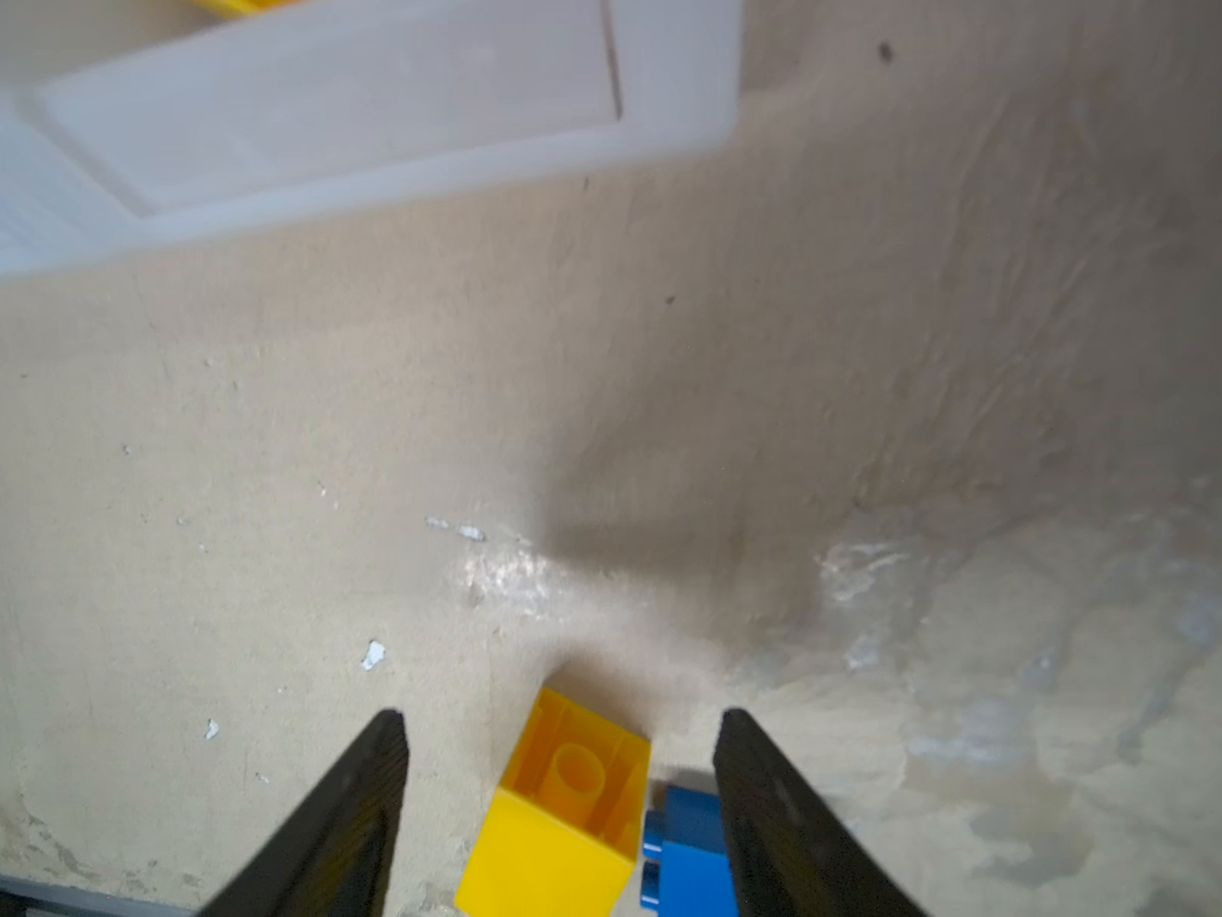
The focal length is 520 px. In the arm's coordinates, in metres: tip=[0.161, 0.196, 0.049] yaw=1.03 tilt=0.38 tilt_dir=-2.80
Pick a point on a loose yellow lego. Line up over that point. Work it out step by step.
Loose yellow lego: at (567, 818)
Spot straight below the gripper: (601, 629)
Offset right in the image ≈ 0.000 m
Offset up in the image ≈ -0.025 m
Image right, in the arm's axes = (cos(yaw), sin(yaw)) = (cos(1.03), sin(1.03)) = (0.515, 0.857)
Image up, in the arm's axes = (-sin(yaw), cos(yaw)) = (-0.857, 0.515)
Move = offset right × image right + offset up × image up = 0.000 × (0.515, 0.857) + (-0.025) × (-0.857, 0.515) = (0.021, -0.013) m
Target = tip + move = (0.161, 0.196) + (0.021, -0.013) = (0.182, 0.183) m
Length of the move = √(0.021² + (-0.013)²) = 0.025 m
Already lined up (within 0.02 m)? 0.025 ≥ 0.02, so no
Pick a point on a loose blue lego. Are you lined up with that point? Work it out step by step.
Loose blue lego: at (686, 858)
Spot straight below the gripper: (601, 629)
Offset right in the image ≈ 0.024 m
Offset up in the image ≈ -0.043 m
Image right, in the arm's axes = (cos(yaw), sin(yaw)) = (cos(1.03), sin(1.03)) = (0.515, 0.857)
Image up, in the arm's axes = (-sin(yaw), cos(yaw)) = (-0.857, 0.515)
Move = offset right × image right + offset up × image up = 0.024 × (0.515, 0.857) + (-0.043) × (-0.857, 0.515) = (0.049, -0.002) m
Target = tip + move = (0.161, 0.196) + (0.049, -0.002) = (0.210, 0.194) m
Length of the move = √(0.049² + (-0.002)²) = 0.049 m
Lined up (within 0.02 m)? 0.049 ≥ 0.02, so no
